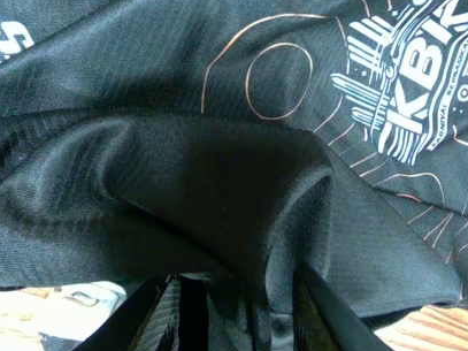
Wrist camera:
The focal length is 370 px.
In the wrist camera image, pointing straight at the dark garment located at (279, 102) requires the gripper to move up.
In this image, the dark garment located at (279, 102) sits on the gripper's right.
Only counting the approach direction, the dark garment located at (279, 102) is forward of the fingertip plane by forty-nine millimetres.
